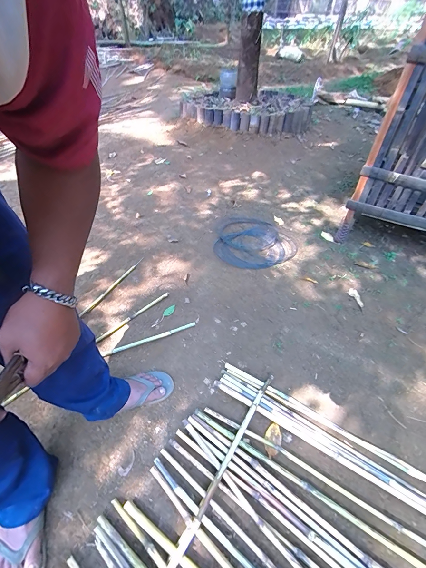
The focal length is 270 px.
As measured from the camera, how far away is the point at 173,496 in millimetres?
698

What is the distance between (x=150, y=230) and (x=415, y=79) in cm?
138.3

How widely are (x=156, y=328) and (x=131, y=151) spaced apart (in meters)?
2.112

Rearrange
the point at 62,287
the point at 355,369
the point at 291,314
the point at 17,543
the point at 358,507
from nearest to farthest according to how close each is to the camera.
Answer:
the point at 62,287 → the point at 17,543 → the point at 358,507 → the point at 355,369 → the point at 291,314

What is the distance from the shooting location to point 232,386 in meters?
0.895

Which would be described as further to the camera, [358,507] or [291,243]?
[291,243]

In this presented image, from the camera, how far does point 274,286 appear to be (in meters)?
1.280

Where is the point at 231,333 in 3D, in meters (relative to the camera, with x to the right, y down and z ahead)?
(0.073, 0.198, 1.088)

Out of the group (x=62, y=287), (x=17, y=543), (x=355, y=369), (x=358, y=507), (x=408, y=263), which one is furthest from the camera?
(x=408, y=263)

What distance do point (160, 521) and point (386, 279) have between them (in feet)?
4.238

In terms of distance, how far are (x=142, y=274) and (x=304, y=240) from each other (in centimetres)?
92.3

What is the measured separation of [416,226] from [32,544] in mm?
1725

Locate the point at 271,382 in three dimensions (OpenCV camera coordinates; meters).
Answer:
(0.193, 0.328, 0.908)

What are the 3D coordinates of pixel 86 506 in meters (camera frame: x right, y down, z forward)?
(-0.323, 0.566, 0.697)

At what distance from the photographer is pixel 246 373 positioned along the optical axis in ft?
3.077

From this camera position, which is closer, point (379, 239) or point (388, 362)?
point (388, 362)

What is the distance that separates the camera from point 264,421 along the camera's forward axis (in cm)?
84.3

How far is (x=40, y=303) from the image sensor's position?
1.106 feet

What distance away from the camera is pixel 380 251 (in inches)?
56.73

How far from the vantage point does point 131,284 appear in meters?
1.287

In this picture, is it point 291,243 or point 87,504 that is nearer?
point 87,504

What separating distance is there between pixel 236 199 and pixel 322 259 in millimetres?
774

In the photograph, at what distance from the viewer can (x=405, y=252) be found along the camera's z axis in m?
1.423
